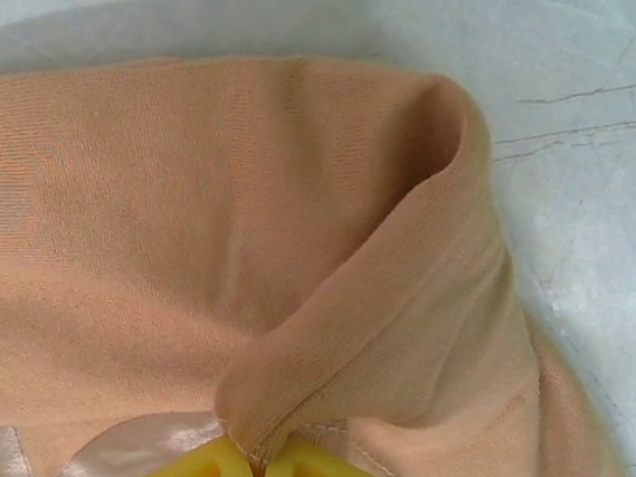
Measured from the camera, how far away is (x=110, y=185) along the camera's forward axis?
96 mm

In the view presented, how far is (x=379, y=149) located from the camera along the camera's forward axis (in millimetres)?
95

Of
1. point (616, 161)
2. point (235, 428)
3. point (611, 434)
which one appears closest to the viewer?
point (235, 428)

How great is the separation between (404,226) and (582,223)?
0.04m

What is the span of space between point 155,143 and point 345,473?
0.06 metres

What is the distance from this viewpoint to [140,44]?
0.09m

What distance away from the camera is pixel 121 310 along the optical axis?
10.5 centimetres

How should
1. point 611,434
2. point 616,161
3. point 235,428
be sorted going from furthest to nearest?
point 611,434 → point 616,161 → point 235,428

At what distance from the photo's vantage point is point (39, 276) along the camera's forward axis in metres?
0.10

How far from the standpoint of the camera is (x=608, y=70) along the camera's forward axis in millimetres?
98

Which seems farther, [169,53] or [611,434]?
[611,434]

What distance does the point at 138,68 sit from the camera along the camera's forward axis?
0.09m

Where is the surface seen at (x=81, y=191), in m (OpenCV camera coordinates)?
(-0.039, -0.008, 0.096)

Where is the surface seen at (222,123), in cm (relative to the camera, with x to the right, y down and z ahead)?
(-1.5, -1.8, 9.4)

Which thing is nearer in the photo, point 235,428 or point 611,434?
point 235,428

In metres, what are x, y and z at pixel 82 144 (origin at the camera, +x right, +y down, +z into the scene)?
(-0.037, -0.015, 0.094)

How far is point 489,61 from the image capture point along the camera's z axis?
96mm

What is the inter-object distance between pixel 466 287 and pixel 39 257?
0.236ft

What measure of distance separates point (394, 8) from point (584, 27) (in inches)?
1.11

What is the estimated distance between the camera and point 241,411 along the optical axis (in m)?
0.08

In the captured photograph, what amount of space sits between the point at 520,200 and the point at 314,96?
0.132 ft
